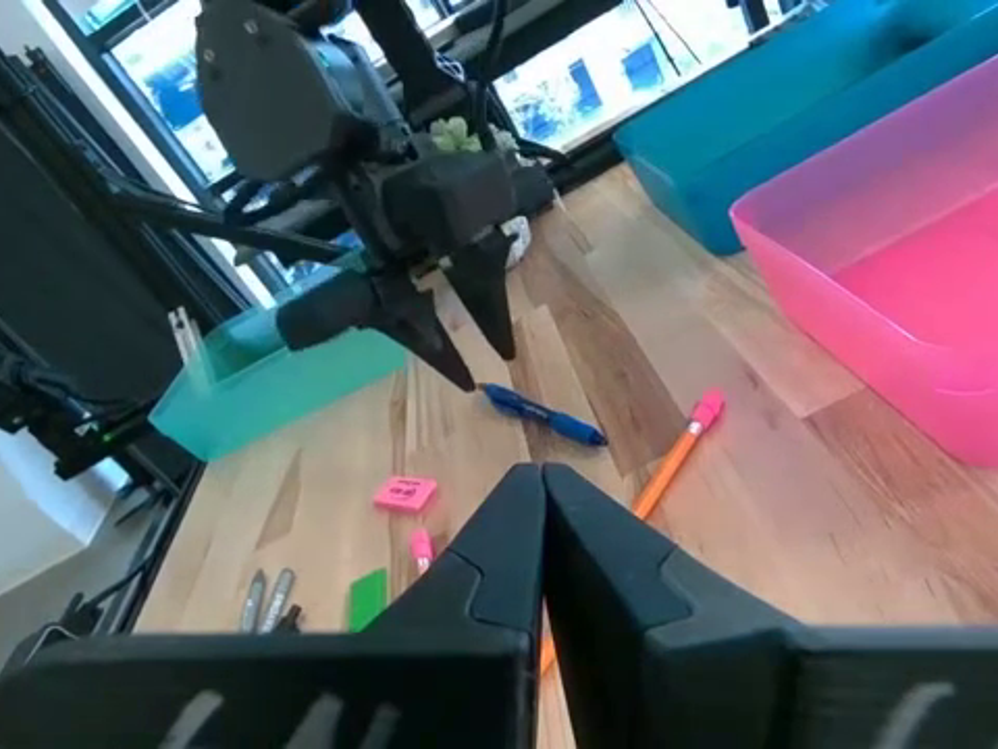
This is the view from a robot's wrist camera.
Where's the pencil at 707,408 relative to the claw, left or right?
Right
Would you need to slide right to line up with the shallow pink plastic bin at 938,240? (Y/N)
Y
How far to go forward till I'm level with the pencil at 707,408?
0.222 metres
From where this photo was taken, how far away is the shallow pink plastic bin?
0.358 metres
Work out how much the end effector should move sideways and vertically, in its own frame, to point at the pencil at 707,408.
Right 0.103 metres and down 0.080 metres
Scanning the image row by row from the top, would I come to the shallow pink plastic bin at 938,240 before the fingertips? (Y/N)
Y
